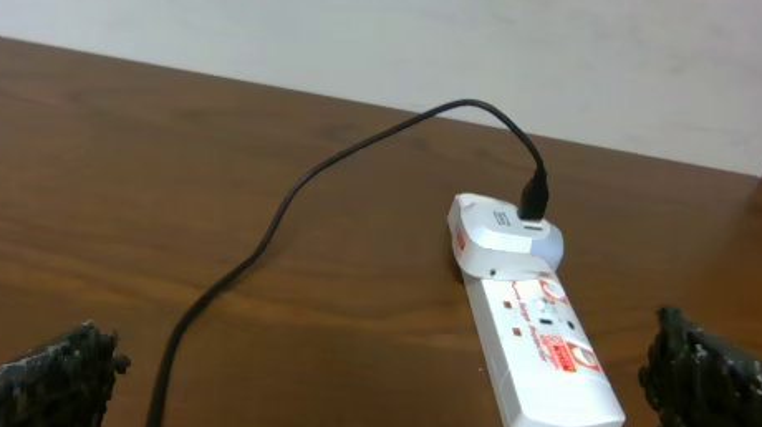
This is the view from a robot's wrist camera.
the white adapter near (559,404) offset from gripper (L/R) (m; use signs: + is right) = +0.10
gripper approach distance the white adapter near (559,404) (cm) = 13
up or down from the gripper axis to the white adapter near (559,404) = down
